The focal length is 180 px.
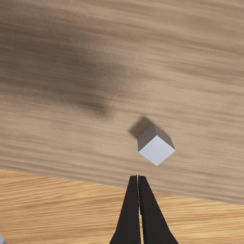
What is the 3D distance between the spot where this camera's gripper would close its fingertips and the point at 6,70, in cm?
14.8

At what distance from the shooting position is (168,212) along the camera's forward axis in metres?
0.238

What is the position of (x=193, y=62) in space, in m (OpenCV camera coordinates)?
(0.061, -0.051, 0.156)

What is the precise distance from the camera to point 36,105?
0.178m

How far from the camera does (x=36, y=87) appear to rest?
170 mm

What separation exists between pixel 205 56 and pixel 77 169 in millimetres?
173

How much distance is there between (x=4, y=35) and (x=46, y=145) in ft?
0.355

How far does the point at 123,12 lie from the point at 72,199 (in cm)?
21.7

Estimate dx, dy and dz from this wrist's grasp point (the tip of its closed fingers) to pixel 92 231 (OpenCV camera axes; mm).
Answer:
(-53, 113, 127)

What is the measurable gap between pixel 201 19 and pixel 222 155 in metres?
0.136

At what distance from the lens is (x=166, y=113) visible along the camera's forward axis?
0.177 meters

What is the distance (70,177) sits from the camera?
21.7 centimetres

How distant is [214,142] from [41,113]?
0.178m

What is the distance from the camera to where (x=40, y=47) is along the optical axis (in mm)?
155

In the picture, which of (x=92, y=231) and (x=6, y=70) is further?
(x=92, y=231)

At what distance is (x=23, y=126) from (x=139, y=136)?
120 millimetres

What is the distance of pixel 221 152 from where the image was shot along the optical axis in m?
0.195

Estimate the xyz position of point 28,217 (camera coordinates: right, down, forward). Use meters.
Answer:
(-0.129, 0.131, 0.252)

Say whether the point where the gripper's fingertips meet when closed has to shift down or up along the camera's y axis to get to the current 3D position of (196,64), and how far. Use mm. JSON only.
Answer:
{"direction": "up", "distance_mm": 91}

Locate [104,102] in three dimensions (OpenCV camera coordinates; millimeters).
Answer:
(-17, -19, 174)

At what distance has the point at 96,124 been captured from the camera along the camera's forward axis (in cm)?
18.5

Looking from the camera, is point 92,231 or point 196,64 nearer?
point 196,64

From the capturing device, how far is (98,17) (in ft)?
0.473
